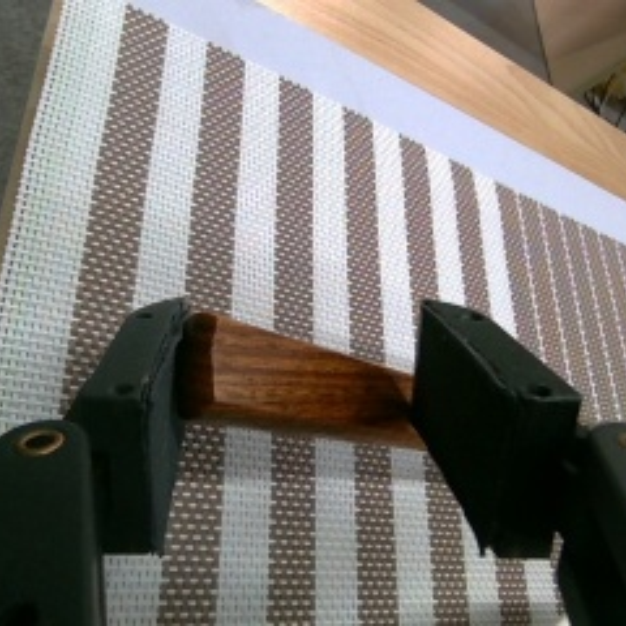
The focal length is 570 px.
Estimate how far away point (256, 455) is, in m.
0.123
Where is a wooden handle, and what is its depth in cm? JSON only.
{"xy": [262, 382], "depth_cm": 9.0}
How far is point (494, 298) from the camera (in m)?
0.181
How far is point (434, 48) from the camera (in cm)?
25.6
